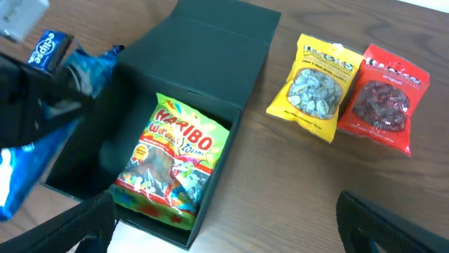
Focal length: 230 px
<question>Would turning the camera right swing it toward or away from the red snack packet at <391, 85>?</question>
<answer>toward</answer>
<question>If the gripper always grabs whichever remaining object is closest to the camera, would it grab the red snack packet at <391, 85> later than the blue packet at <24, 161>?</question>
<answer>yes</answer>
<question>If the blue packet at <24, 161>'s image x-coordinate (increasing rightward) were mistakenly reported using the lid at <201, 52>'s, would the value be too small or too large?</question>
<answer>too large</answer>
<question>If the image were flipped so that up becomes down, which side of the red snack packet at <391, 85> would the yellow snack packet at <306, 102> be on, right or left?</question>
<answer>left</answer>
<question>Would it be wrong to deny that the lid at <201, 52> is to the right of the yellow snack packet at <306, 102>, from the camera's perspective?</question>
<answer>no</answer>
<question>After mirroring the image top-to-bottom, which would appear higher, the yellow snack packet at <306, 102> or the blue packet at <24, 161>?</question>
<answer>the blue packet</answer>
